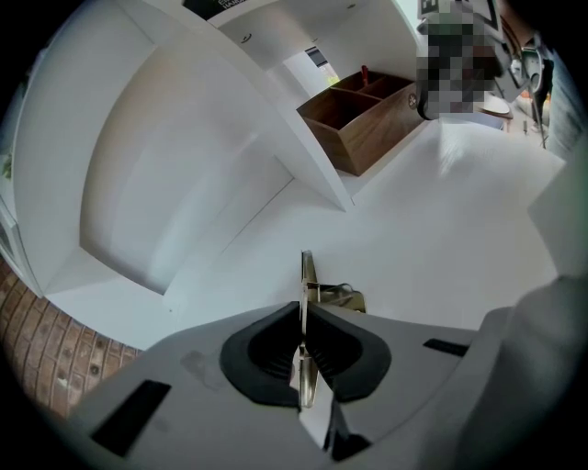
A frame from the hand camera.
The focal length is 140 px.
Operator: Looking at this photo, what's the depth of the spot at pixel <204, 187>? [mm] Just the number.
Robot: 359
Operator: Which one is more in the foreground, the spot at pixel <322, 262> or the spot at pixel <247, 221>?
Robot: spot at pixel <322, 262>
Operator: The spot at pixel <381, 118> closer than 300 mm to the lens?
Robot: yes
Operator: Guess how far the spot at pixel <276, 126> is from the lens. [mm] Just the number.
Robot: 133
Operator: Estimate the camera's range to the spot at pixel <282, 251>. [mm] Just the number.
Robot: 217
Operator: Please report the distance between the lens and the spot at pixel <395, 187>. [mm] Just the number.
Robot: 146
Operator: If you measured straight from the spot at pixel <276, 126> to the spot at pixel <322, 262> with a ruler, what would you get? [mm] Just the number.
Robot: 168
